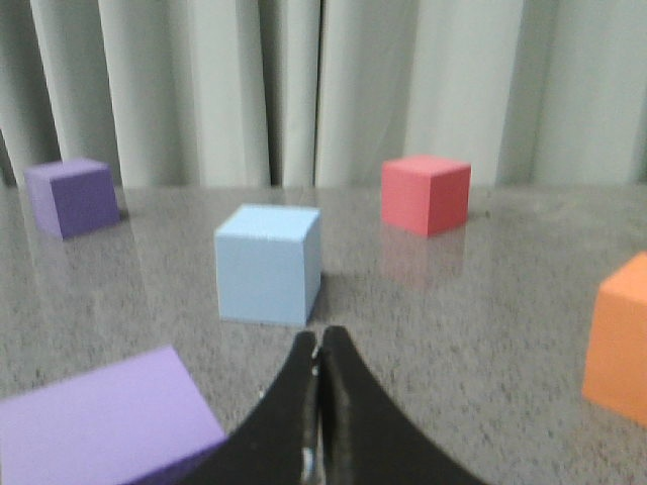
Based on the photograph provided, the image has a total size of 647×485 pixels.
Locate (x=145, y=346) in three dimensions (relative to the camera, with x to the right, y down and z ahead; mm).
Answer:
(-109, 71, 311)

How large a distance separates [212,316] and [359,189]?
323 mm

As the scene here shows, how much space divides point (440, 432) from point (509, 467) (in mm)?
33

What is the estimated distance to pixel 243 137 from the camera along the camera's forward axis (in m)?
0.626

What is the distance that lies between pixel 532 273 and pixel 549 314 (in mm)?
65

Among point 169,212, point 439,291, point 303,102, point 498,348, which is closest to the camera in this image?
point 498,348

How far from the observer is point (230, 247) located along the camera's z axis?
31.8cm

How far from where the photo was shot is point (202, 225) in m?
0.511

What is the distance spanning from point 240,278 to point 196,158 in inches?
14.96

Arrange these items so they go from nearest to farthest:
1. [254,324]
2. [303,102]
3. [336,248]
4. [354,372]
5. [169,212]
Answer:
1. [354,372]
2. [254,324]
3. [336,248]
4. [169,212]
5. [303,102]

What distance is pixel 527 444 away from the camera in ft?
0.756

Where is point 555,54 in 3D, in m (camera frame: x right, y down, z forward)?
(0.282, -0.212, 0.602)

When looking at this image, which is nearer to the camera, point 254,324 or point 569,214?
point 254,324

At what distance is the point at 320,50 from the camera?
23.53 inches

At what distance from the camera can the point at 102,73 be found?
2.154 feet

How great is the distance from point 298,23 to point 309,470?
574 millimetres

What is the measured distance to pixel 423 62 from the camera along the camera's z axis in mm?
616

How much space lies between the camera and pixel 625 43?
1.887ft

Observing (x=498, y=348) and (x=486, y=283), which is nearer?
(x=498, y=348)

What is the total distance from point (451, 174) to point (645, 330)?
0.851 feet

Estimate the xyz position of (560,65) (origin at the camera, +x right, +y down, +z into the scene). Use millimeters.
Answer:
(288, -199, 604)

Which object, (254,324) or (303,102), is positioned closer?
(254,324)

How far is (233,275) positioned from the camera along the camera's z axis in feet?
1.067
